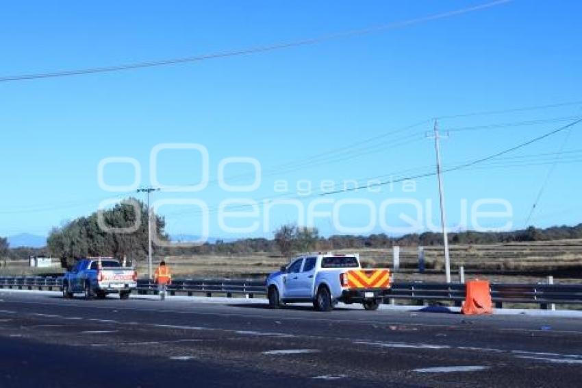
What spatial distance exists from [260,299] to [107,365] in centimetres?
2534

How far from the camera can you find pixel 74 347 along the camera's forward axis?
16969 millimetres

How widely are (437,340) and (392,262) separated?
202ft

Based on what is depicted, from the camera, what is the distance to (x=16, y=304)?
36312 millimetres

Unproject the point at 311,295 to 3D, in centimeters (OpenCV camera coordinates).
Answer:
(68, 332, 2855)

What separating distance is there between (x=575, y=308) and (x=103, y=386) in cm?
1986

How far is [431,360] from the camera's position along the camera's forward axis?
13352 millimetres

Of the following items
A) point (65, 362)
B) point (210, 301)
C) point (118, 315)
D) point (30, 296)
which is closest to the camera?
point (65, 362)

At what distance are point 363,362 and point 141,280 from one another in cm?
3346

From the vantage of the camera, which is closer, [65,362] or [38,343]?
[65,362]

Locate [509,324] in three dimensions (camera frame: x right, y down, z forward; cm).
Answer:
(520, 310, 2078)

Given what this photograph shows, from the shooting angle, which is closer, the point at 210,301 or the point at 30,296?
the point at 210,301

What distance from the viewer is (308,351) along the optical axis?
1518 centimetres

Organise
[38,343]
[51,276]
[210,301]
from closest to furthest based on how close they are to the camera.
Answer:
[38,343], [210,301], [51,276]

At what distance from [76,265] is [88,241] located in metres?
35.8

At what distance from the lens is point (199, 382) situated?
1159 cm

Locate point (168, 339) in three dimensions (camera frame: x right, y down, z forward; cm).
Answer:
(-254, 302, 1817)

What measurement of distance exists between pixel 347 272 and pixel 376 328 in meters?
7.25

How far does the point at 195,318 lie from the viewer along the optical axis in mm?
25141

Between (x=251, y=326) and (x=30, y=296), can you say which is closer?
(x=251, y=326)

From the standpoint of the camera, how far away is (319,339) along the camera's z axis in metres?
17.4

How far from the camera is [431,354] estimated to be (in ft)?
46.5

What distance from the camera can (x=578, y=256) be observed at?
242 ft
